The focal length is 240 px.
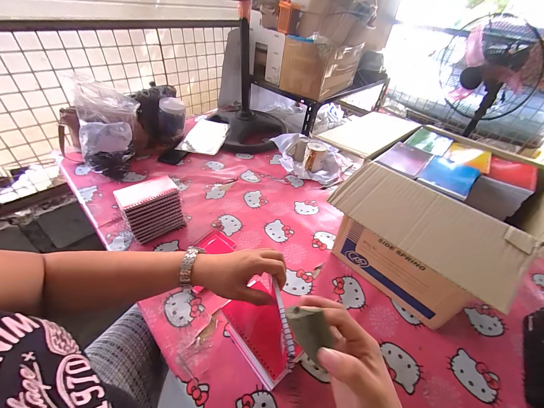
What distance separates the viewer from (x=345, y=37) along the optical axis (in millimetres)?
1004

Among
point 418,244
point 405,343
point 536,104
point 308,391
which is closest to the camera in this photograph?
point 418,244

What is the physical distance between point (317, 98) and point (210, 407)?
108.0 centimetres

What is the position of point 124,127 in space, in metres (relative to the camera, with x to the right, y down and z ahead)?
(-0.460, -0.238, 0.747)

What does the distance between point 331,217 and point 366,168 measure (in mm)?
345

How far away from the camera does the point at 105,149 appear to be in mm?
748

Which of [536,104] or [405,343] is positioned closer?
[405,343]

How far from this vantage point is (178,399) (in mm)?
913

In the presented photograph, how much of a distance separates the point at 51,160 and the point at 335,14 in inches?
48.12

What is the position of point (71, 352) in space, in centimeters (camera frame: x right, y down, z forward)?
(-20.6, 15.3, 24.7)

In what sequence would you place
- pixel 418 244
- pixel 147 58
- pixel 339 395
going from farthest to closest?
pixel 147 58 → pixel 418 244 → pixel 339 395

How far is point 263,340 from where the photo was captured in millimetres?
360

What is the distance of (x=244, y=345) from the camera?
1.567ft

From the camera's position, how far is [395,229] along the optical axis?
1.227 feet

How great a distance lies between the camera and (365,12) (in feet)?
3.390

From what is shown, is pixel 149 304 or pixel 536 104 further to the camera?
pixel 536 104

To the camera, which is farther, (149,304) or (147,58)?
(147,58)

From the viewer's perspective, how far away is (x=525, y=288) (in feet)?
2.059

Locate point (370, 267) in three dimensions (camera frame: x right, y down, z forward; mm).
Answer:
(241, 155, 584)

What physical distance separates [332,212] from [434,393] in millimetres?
490

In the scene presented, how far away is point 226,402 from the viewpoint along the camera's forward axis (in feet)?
1.346

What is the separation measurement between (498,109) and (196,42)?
57.29 inches

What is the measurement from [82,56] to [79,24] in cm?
9.4
